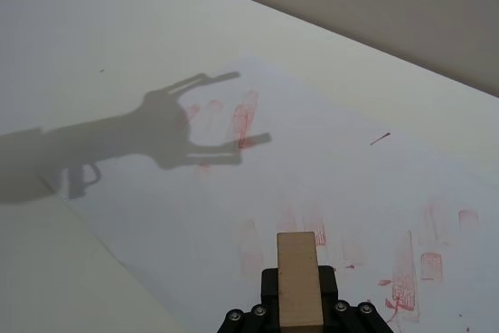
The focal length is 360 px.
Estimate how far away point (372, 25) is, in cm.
36.4
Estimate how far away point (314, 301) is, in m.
0.145
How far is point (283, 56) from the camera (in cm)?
35.5
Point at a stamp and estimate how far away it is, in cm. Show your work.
Pixel: (298, 273)
Edge pixels: (279, 291), (320, 289)
Span in the image = sqrt((320 - 279)^2 + (291 - 289)^2) = 41 px
Real span ≈ 1.7 cm
Distance = focal length * real span / span in the image = 360 * 1.7 / 41 = 14.9 cm
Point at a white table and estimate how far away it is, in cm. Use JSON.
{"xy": [89, 42], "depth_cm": 37.0}
